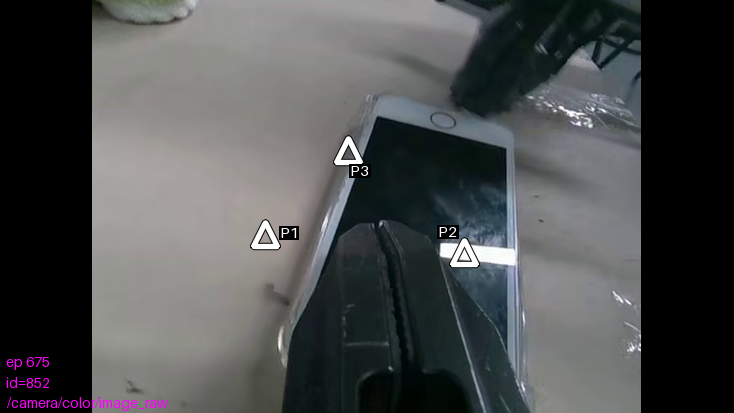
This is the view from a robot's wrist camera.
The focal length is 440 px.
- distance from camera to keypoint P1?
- 5.2 inches.
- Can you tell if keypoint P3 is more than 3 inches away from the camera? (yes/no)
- Yes.
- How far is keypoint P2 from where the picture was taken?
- 5.6 inches.
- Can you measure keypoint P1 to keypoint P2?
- 2.5 inches.
